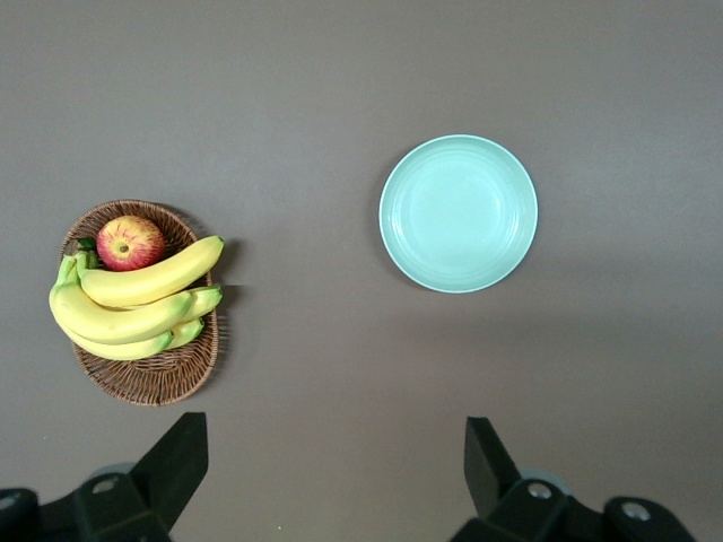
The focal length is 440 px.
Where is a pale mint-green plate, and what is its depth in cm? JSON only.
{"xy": [458, 208], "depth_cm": 57.1}
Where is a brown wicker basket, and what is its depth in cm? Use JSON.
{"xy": [164, 378], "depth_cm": 60.9}
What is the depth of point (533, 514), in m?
0.10
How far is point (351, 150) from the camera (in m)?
0.57
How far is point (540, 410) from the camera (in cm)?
61.0
